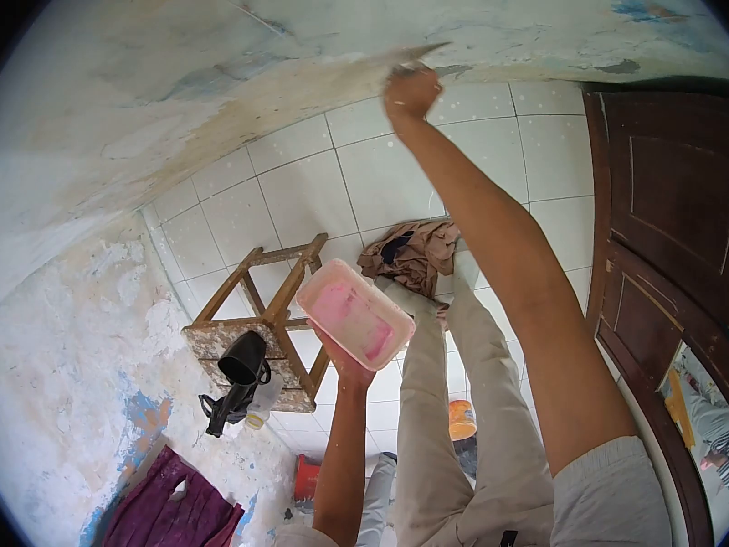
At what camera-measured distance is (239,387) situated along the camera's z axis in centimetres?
51.4

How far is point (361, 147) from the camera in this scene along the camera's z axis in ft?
2.735

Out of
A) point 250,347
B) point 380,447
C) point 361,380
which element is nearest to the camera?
point 361,380

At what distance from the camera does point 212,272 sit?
3.787 ft

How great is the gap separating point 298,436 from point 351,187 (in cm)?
169.4

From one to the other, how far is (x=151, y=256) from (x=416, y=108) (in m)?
1.361

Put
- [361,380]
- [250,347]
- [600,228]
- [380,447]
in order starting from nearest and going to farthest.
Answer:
[361,380]
[250,347]
[600,228]
[380,447]

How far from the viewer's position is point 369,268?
100.0cm

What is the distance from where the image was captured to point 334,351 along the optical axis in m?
0.454

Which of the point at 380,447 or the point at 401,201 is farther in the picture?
the point at 380,447

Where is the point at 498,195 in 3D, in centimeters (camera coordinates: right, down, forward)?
(13.0, -7.7, 24.4)

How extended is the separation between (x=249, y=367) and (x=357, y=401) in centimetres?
21.2

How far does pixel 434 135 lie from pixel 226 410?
59.4 cm

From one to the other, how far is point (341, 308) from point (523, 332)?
0.345m

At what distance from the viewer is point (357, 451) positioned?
0.388m

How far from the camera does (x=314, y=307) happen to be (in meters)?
0.511

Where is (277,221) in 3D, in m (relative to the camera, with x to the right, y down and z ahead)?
(-0.319, -0.194, 0.988)

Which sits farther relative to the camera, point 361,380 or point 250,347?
point 250,347

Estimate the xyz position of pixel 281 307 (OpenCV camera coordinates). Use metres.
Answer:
(-0.190, 0.076, 0.616)

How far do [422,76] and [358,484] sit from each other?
23.83 inches

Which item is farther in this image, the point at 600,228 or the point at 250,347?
the point at 600,228

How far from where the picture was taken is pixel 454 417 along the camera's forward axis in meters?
1.220

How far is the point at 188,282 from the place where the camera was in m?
1.195
